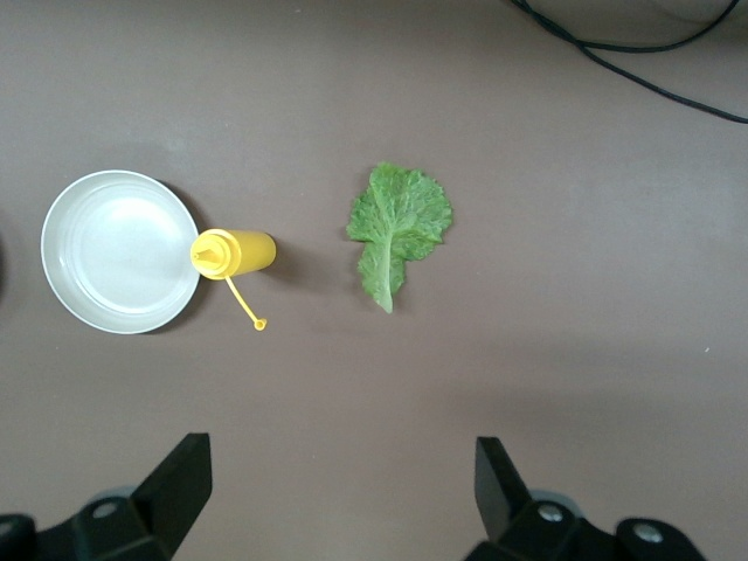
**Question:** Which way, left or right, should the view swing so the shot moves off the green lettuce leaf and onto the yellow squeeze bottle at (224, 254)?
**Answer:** left

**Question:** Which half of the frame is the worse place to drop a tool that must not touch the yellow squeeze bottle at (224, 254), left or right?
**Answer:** left

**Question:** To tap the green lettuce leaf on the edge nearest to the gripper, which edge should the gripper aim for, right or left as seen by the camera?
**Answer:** left

